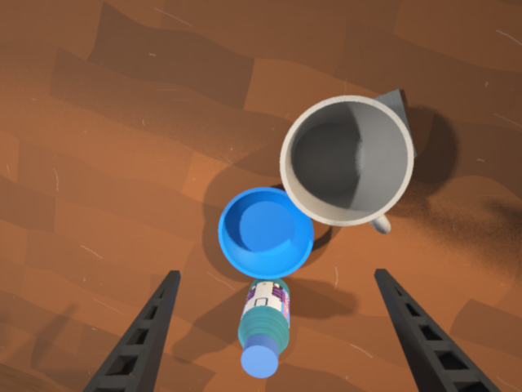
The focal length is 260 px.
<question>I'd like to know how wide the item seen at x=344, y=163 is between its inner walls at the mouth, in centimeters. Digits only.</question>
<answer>8.6</answer>
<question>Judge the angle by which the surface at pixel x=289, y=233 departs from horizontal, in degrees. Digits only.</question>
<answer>0</answer>
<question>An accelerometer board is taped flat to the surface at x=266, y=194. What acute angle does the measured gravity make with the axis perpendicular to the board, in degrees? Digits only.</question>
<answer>53</answer>
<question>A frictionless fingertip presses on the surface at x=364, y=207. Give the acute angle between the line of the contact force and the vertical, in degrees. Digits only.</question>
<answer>87</answer>
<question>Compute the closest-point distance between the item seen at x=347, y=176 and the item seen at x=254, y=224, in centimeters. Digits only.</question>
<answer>0.7</answer>
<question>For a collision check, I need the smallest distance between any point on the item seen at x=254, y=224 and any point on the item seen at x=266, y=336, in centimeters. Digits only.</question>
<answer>0.9</answer>
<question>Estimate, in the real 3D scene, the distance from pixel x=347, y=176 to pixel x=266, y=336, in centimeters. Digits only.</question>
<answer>17.0</answer>
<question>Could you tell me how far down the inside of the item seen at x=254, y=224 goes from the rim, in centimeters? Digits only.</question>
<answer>1.9</answer>
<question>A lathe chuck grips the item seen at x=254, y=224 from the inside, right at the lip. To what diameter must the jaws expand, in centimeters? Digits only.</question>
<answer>9.1</answer>
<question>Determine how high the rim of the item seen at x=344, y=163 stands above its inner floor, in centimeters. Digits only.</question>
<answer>8.3</answer>
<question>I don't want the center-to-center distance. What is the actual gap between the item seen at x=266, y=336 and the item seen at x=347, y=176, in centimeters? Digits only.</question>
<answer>9.9</answer>
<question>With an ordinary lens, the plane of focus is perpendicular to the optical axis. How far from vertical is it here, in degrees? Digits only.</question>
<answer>78</answer>
